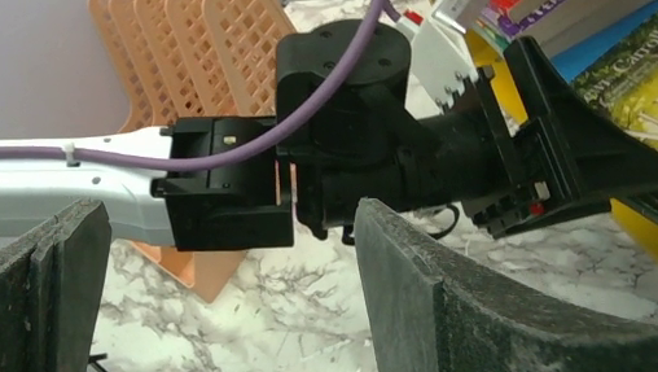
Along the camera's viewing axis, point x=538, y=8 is 457 mm out.
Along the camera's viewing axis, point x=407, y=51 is 290 mm out.
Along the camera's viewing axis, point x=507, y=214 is 353 mm out.
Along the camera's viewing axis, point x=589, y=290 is 514 mm out.
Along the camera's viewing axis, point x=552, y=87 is 334 mm out.
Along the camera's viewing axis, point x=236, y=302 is 679 mm out.
